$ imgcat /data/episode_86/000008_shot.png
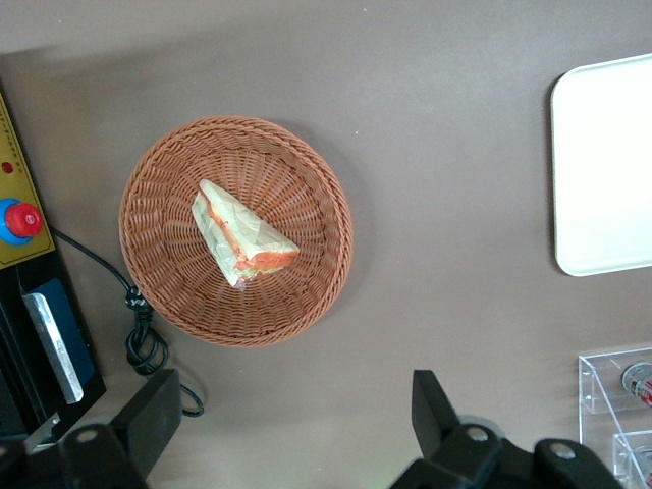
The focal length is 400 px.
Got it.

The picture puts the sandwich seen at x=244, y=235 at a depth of 43.8cm.
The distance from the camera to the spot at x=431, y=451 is 11.7cm.
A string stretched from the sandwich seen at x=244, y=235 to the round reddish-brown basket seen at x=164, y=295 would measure 17.0cm.
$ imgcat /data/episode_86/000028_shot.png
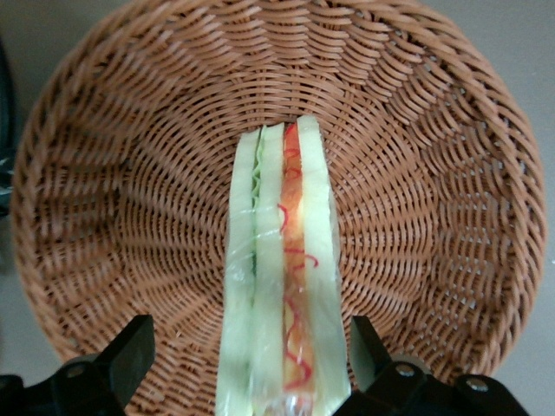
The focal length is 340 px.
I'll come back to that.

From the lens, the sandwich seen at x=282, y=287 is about 14.0cm away.
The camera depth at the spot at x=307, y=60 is 18.9cm.
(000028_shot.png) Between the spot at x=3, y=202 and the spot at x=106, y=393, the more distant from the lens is the spot at x=3, y=202.
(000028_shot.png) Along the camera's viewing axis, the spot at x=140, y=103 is 19.0cm out.
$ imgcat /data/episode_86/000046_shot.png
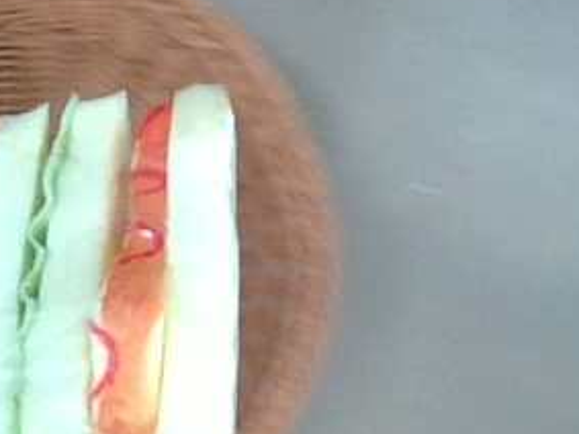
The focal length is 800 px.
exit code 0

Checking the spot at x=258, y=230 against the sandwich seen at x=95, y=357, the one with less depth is the sandwich seen at x=95, y=357.
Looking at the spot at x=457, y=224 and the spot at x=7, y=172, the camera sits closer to the spot at x=7, y=172.
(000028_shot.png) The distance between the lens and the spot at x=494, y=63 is 19.8cm.
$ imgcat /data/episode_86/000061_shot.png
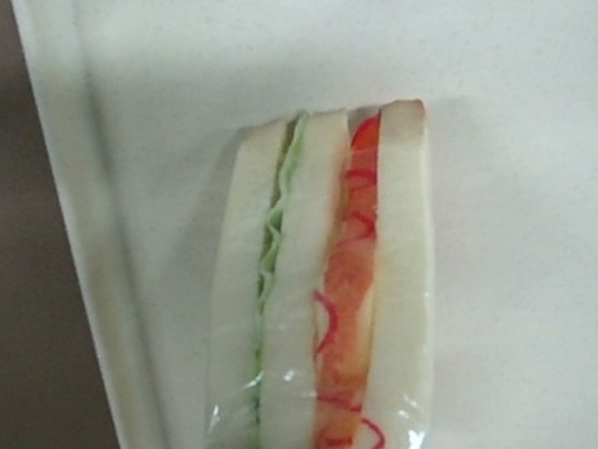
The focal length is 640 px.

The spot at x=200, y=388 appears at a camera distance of 20.6cm.
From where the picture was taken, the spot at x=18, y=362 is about 20.7cm away.
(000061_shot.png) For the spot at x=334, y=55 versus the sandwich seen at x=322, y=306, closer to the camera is the sandwich seen at x=322, y=306.
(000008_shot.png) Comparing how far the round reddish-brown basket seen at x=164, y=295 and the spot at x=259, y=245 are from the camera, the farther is the round reddish-brown basket seen at x=164, y=295.
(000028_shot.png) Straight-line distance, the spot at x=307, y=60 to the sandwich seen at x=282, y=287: 12.8cm.
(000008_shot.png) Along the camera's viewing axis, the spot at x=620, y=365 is 56.9cm out.
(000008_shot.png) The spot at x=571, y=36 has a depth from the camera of 46.5cm.
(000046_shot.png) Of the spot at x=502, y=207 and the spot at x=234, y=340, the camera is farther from the spot at x=502, y=207.
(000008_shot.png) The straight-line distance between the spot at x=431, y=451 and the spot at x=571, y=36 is 53.4cm.
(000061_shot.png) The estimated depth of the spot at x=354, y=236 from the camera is 14.3cm.
